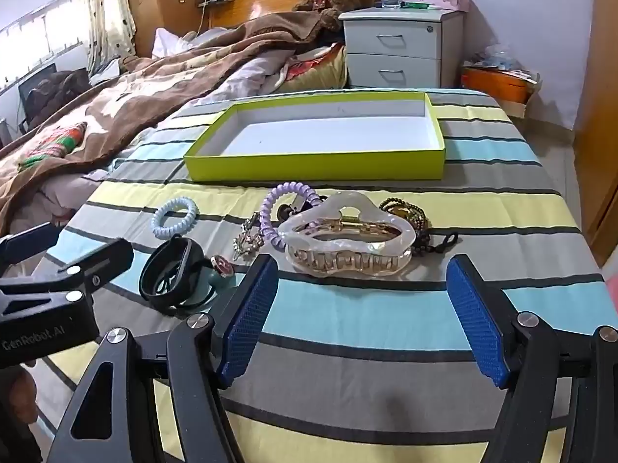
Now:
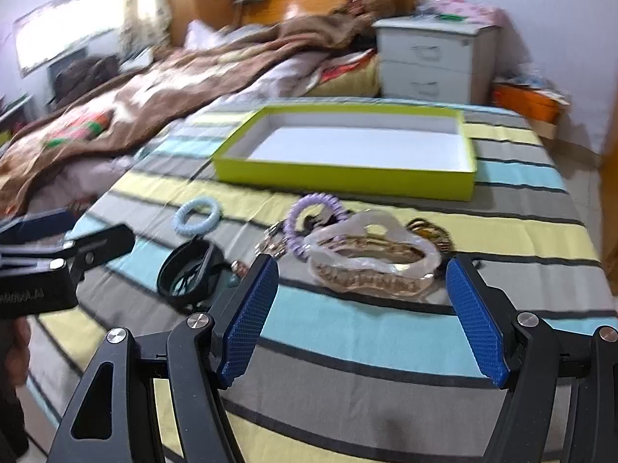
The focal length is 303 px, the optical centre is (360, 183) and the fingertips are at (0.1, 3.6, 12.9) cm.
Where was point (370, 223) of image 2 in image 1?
[344, 205]
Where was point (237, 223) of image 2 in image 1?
[213, 220]
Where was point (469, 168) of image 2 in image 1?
[439, 146]
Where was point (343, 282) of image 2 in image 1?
[322, 266]
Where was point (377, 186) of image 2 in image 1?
[348, 171]
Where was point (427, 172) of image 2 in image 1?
[397, 152]
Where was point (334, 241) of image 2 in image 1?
[310, 227]
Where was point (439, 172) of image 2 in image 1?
[410, 151]
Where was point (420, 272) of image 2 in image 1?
[398, 250]
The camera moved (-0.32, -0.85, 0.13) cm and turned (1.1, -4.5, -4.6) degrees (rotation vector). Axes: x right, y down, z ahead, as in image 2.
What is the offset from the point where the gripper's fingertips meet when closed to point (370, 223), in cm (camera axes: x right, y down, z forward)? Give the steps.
Match in image 1: (344, 205)
Lens distortion: small
Without the rotation = (344, 205) rotated by (-1.1, 4.5, 4.6) degrees = (366, 210)
Parallax in y = 210 − 223 = -13 px
Pixels from centre = 210 − 183 = 27 px
Depth = (focal length × move down − pixels from centre × move ahead) / parallax = (303 × (-0.85) − 27 × 0.13) / (-13) = (-257.55 − 3.51) / (-13) = -261.06 / (-13) = 20.1 cm
Right of the camera = (x − centre x) × depth / focal length = (370 − 360) × 20.1 / 303 = 0.7 cm
Down from the camera = (y − centre y) × depth / focal length = (223 − 183) × 20.1 / 303 = 2.7 cm
Offset = (right, down, depth) − fingertips = (0.7, 2.7, 20.1) − (0.1, 3.6, 12.9) = (0.6, -0.9, 7.2) cm
Would the fingertips close on that exact spot? no
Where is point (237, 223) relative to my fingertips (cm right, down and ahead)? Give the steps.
Match in image 1: (213, 220)
Lens distortion: too large to triangulate
Depth by eye ≈ 26.6 cm
Right of the camera ≈ -11.5 cm
Down from the camera ≈ 3.8 cm
Offset = (right, down, depth) − fingertips = (-11.5, 3.8, 26.6) − (0.1, 3.6, 12.9) = (-11.6, 0.2, 13.7) cm
Would the fingertips close on that exact spot? no
